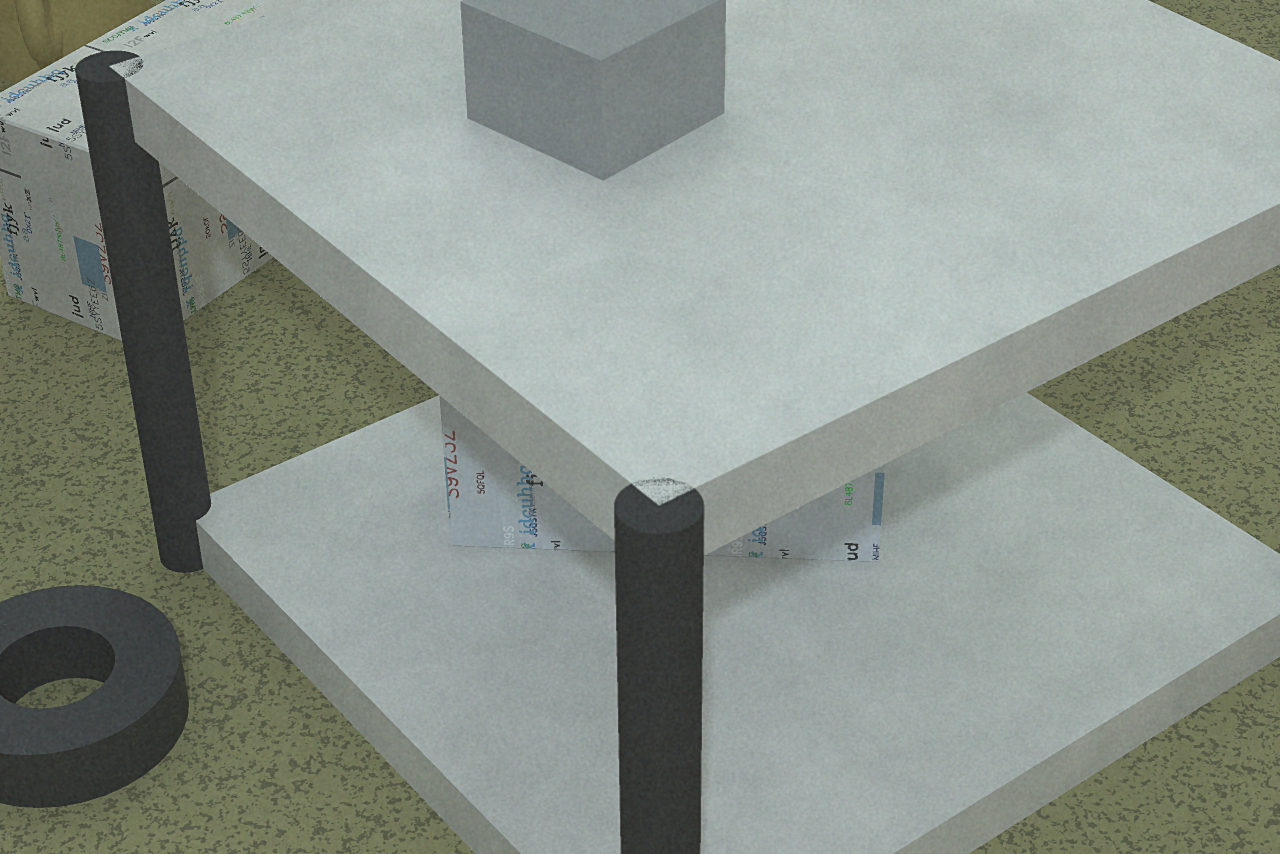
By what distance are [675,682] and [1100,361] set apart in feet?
1.111

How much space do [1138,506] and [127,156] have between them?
0.298 metres

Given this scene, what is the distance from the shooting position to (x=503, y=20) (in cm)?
52.3

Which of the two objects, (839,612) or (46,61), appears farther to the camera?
(46,61)

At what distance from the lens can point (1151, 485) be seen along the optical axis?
2.168ft

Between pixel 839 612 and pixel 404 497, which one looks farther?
pixel 404 497

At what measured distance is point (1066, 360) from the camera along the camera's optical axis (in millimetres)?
491

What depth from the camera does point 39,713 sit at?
0.586m

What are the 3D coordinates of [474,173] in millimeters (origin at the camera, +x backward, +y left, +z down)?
(-528, 38, -59)

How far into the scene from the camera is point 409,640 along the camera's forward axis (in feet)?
2.000

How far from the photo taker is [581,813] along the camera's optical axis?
1.831ft

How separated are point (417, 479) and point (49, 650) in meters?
0.116

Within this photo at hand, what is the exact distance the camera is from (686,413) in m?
0.452

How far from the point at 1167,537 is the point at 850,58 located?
17.1cm

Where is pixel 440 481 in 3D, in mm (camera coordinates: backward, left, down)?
(-665, 58, 16)

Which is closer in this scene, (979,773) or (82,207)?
(979,773)

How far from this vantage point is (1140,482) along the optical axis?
0.662 m
